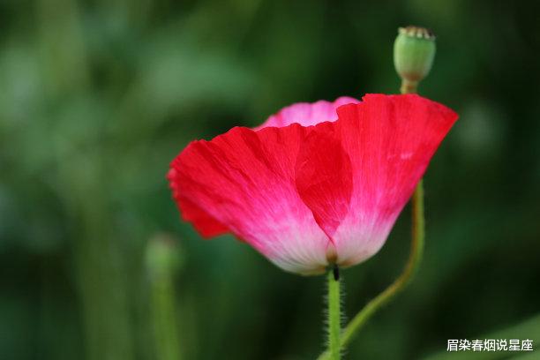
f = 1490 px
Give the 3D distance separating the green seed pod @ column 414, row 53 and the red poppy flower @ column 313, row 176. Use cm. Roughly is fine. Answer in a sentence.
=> The segment joining the green seed pod @ column 414, row 53 and the red poppy flower @ column 313, row 176 has a length of 4cm.
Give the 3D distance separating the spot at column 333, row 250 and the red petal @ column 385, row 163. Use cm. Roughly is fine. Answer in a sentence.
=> The segment joining the spot at column 333, row 250 and the red petal @ column 385, row 163 has a length of 3cm.
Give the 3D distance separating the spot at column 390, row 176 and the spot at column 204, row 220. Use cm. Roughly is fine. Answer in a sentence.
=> The segment joining the spot at column 390, row 176 and the spot at column 204, row 220 has a length of 7cm.
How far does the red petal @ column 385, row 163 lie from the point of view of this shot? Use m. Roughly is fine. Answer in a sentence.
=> Seen from the camera, the red petal @ column 385, row 163 lies at a depth of 0.37m.
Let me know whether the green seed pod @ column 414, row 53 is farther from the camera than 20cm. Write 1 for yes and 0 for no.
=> 1
